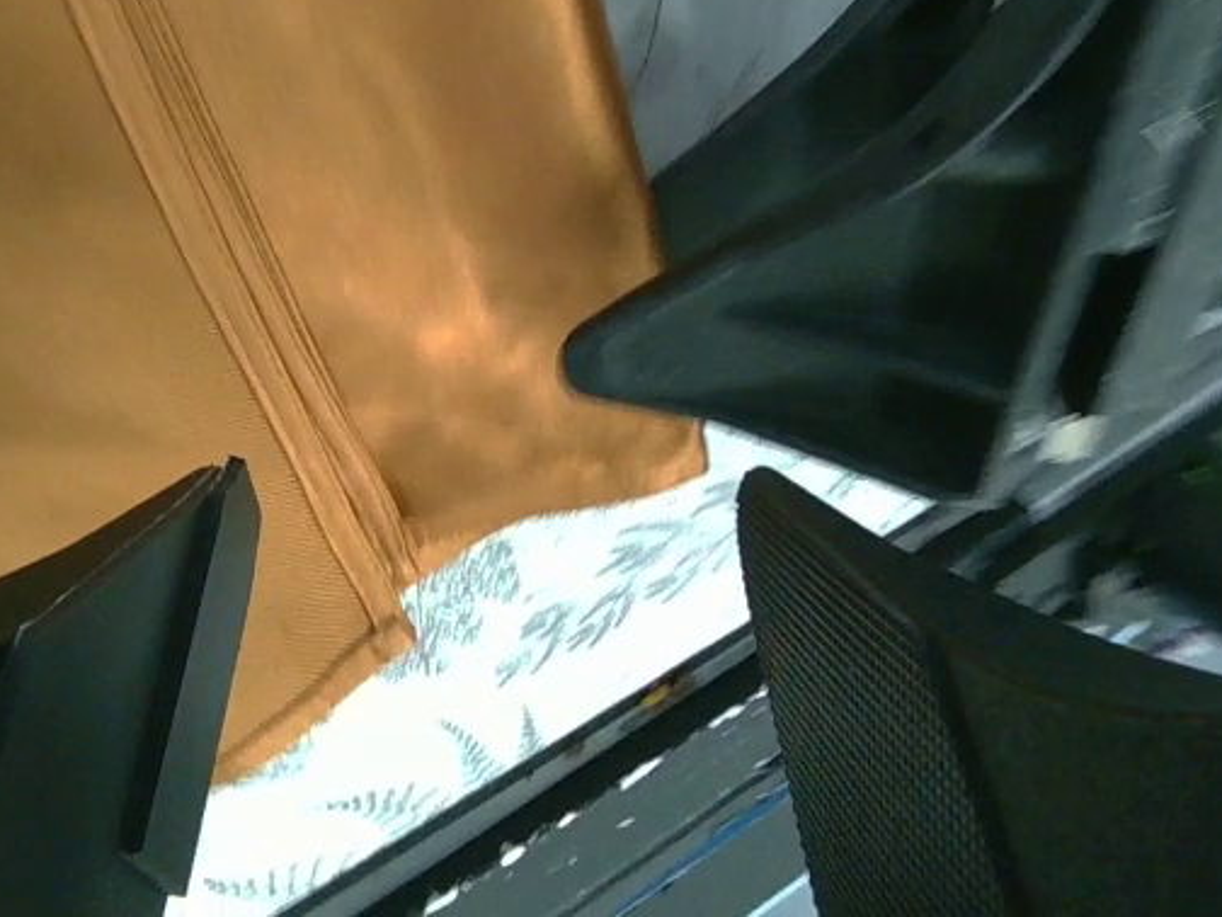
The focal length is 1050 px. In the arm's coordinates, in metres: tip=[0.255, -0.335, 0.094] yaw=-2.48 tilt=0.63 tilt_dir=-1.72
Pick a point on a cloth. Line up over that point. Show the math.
Cloth: pixel (81, 78)
Spot straight below the gripper: (315, 289)
Offset right in the picture ≈ -0.038 m
Offset up in the picture ≈ 0.047 m
Picture right, in the arm's axes = (cos(yaw), sin(yaw)) = (cos(-2.48), sin(-2.48)) = (-0.789, -0.614)
Picture up, in the arm's axes = (-sin(yaw), cos(yaw)) = (0.614, -0.789)
Move = offset right × picture right + offset up × picture up = -0.038 × (-0.789, -0.614) + 0.047 × (0.614, -0.789) = (0.059, -0.014) m
Target = tip + move = (0.255, -0.335) + (0.059, -0.014) = (0.314, -0.349) m
Distance to move = √(0.059² + (-0.014)²) = 0.061 m
Lined up to begin with (within 0.02 m)? 0.061 ≥ 0.02, so no
